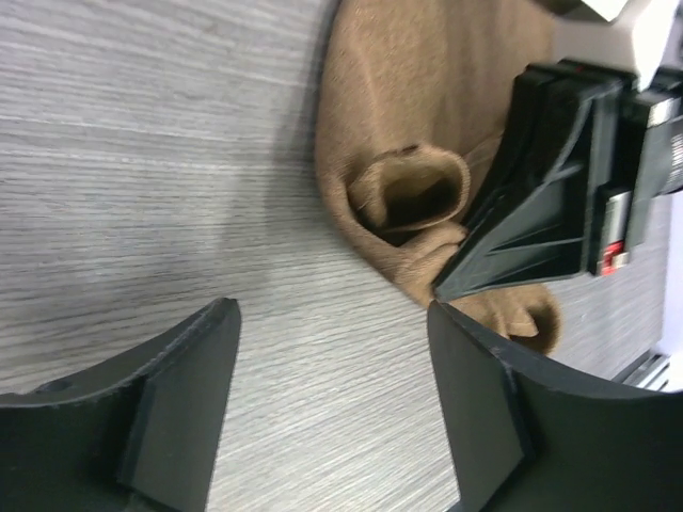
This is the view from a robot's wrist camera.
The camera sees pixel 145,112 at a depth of 142 mm.
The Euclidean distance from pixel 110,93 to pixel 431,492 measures 282 mm.
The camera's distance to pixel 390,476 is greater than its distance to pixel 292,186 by 59 mm.
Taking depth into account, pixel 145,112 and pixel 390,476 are 225 mm apart.
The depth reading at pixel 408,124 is 229 mm.
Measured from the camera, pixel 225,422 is 170 mm away.
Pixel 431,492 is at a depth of 272 mm.
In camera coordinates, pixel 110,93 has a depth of 135 mm.
